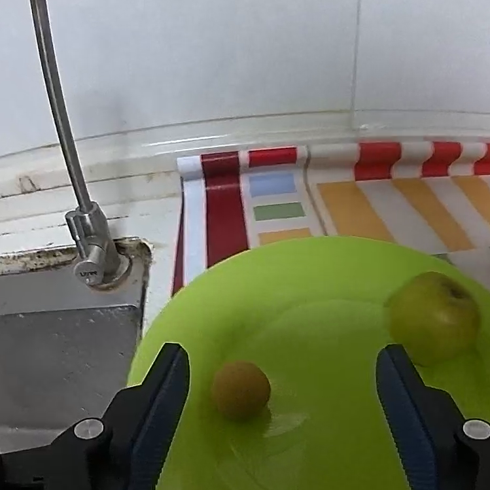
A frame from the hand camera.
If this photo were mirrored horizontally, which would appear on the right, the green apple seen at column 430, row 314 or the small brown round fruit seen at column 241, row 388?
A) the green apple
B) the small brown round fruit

B) the small brown round fruit

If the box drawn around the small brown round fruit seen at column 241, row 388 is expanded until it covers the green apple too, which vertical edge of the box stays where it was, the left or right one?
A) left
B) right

A) left

